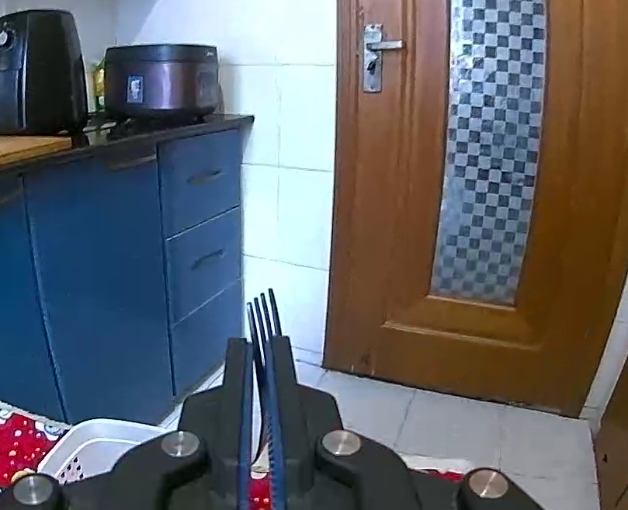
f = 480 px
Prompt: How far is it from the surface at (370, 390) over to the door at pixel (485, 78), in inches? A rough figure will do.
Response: Around 38 inches.

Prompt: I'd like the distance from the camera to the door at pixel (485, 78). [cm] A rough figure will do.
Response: 110 centimetres, roughly.

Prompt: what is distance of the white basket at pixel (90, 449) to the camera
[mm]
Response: Depth: 342 millimetres.

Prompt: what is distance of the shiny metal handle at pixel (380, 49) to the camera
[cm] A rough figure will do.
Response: I'd estimate 114 centimetres.

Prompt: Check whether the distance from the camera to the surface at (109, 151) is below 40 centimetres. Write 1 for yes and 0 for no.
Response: 0

